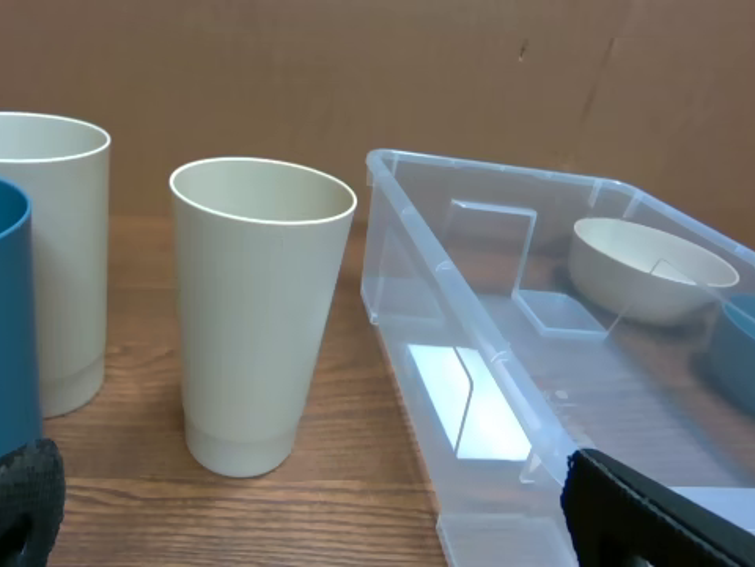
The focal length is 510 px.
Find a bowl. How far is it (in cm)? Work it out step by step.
Location: (636, 266)
Opposite edges: (634, 320), (663, 232)
Apparent size = √((663 − 634)² + (320 − 232)²) = 93 px
Real size ≈ 8.4 cm
Distance from the camera = focal length × real size / apparent size = 510 × 8.4 / 93 = 46.1 cm
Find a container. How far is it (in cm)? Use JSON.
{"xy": [458, 276], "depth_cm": 27.8}
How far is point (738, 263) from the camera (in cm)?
38.6
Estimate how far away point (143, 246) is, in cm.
53.7
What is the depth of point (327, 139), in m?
0.58
